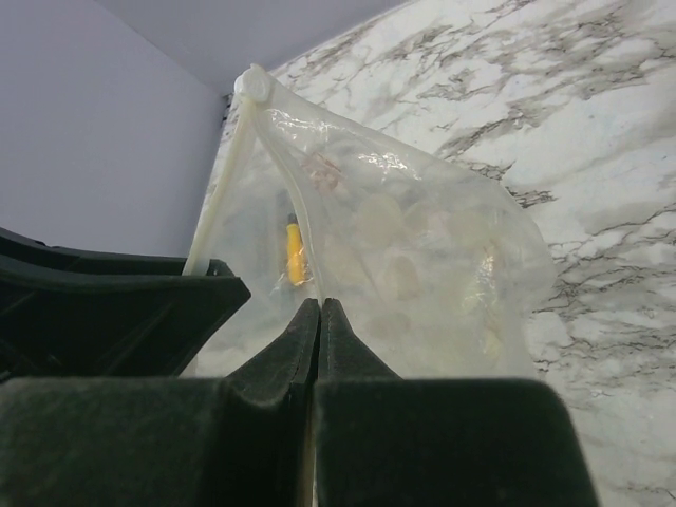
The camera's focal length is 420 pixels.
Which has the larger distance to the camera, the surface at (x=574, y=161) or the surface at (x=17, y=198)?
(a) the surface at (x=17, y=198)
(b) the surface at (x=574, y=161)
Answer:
a
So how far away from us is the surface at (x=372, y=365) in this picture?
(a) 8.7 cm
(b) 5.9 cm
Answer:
a
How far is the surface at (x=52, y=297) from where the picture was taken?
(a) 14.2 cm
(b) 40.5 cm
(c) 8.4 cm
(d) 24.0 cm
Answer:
a
